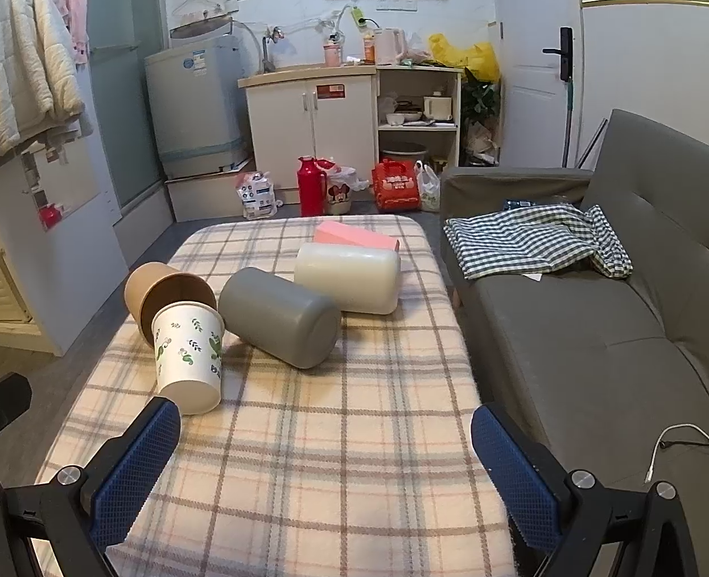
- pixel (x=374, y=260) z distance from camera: 13.3 inches
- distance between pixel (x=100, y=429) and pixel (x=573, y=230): 43.1 inches
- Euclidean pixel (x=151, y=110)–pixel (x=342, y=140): 44.4 inches
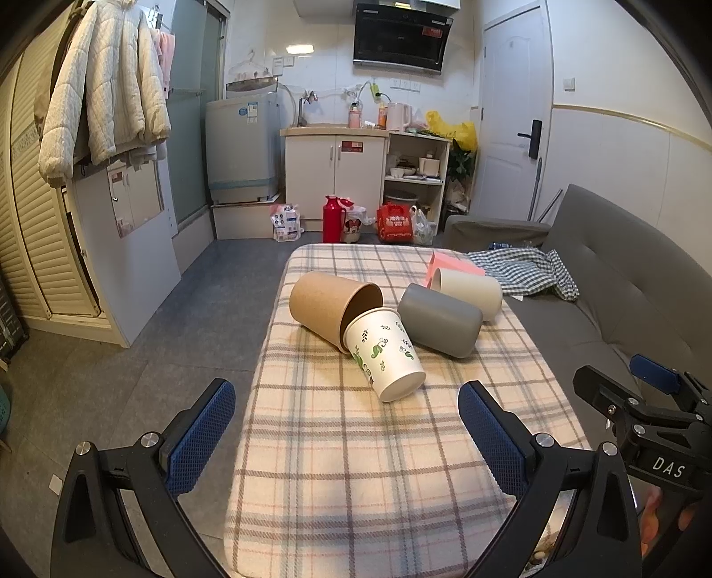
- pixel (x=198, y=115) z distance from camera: 53.2 inches
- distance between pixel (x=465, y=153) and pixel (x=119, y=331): 97.9 inches
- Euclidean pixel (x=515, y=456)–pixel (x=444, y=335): 9.8 inches
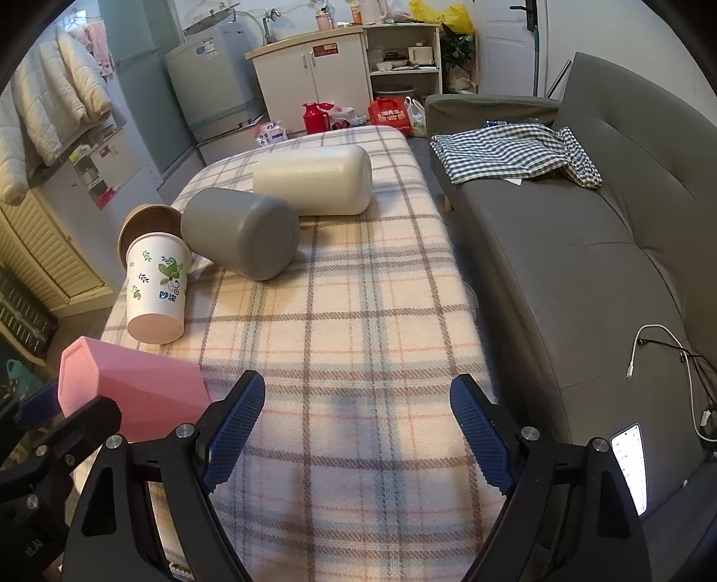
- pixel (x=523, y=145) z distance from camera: 24.5 inches
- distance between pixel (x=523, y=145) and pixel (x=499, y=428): 34.3 inches
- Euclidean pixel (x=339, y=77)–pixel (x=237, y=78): 25.7 inches
